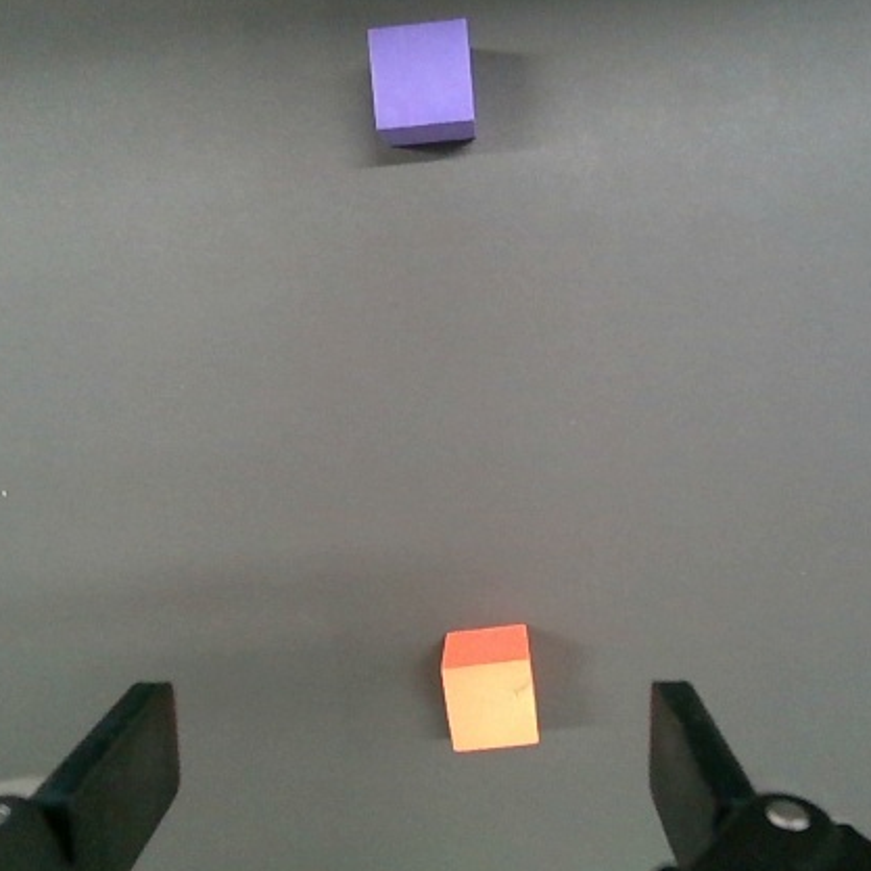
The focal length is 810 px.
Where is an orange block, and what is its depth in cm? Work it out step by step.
Position in the image: (483, 667)
Endpoints: (482, 630), (495, 746)
Apparent size = sqrt((495 - 482)^2 + (746 - 630)^2) = 117 px
Physical size ≈ 8.0 cm
Distance = focal length * physical size / apparent size = 810 * 8.0 / 117 = 55.4 cm
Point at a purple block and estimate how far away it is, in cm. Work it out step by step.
Position in the image: (418, 61)
Endpoints: (372, 87), (470, 79)
Apparent size = sqrt((470 - 372)^2 + (87 - 79)^2) = 98 px
Physical size ≈ 6.0 cm
Distance = focal length * physical size / apparent size = 810 * 6.0 / 98 = 49.6 cm
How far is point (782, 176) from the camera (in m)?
0.545
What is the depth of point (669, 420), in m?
0.576
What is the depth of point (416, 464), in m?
0.591
